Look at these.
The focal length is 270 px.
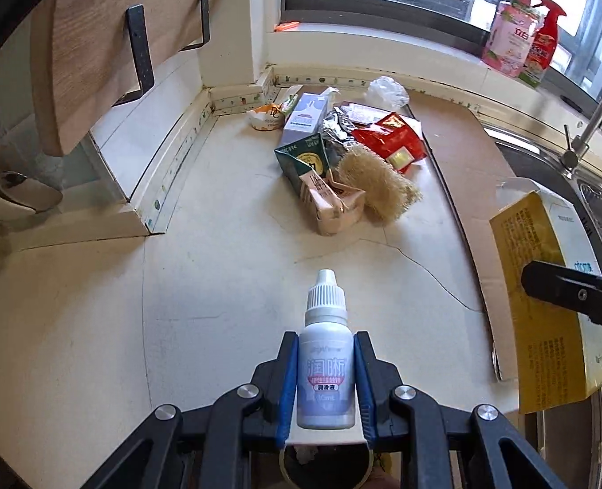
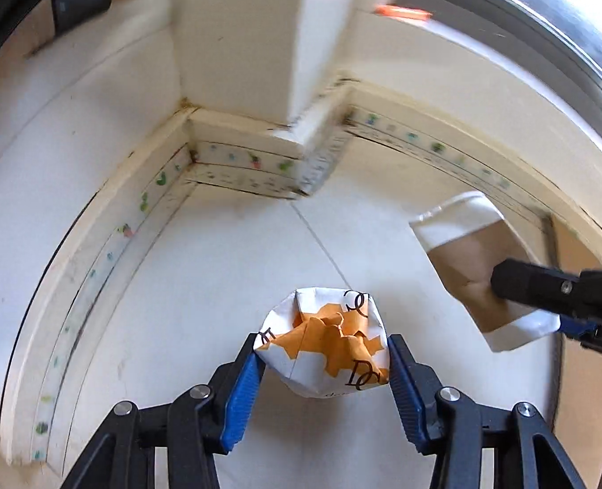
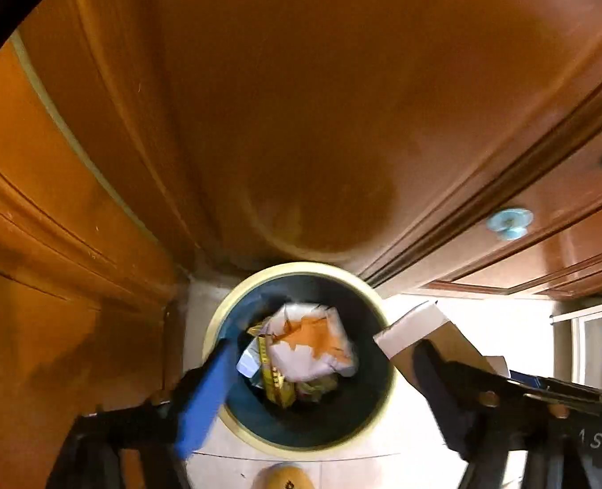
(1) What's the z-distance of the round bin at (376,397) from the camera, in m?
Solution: about 0.282 metres
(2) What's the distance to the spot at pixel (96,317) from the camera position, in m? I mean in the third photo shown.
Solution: about 0.198 metres
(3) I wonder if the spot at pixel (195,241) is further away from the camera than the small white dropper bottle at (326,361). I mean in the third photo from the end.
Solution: yes
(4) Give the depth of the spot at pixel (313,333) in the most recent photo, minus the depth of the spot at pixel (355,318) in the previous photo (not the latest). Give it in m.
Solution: 0.283 metres
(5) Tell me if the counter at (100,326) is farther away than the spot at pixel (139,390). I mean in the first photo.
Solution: yes
